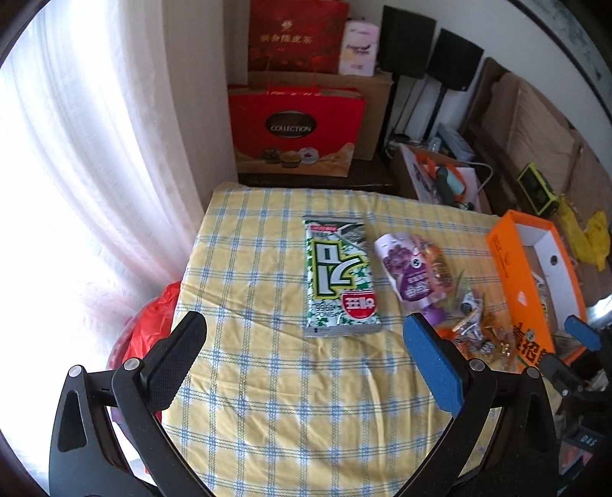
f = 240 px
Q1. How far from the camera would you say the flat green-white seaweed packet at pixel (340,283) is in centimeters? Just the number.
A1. 24.3

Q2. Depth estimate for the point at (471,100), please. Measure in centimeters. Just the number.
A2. 70.4

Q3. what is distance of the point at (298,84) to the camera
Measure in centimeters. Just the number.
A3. 45.9

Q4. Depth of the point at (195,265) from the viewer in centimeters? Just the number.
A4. 26.1

